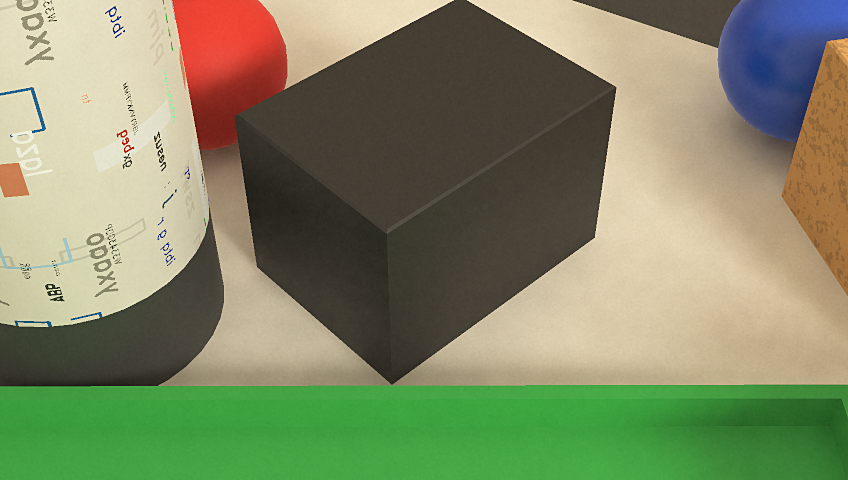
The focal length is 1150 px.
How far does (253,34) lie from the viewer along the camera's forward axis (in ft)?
1.39

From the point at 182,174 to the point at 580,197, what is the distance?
13.7cm

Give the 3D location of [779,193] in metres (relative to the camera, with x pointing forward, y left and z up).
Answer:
(0.437, -0.135, 0.018)

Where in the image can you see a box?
(425, 180)

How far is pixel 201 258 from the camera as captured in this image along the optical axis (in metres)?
0.36

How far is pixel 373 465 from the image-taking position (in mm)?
346

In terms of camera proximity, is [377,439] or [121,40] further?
[377,439]

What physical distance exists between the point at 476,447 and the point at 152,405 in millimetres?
99

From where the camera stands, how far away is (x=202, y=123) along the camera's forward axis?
42.2cm

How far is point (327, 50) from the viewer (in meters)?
0.50

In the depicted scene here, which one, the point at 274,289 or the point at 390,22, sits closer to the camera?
the point at 274,289

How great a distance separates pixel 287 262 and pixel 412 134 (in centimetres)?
6.7

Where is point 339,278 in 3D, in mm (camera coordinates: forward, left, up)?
(361, 27, -12)

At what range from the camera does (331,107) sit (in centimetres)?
36.2

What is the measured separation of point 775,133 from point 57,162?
270mm

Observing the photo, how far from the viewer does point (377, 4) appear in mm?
529

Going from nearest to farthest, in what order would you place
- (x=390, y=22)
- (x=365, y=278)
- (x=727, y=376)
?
(x=365, y=278), (x=727, y=376), (x=390, y=22)

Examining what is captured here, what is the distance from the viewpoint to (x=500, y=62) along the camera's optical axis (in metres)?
0.38
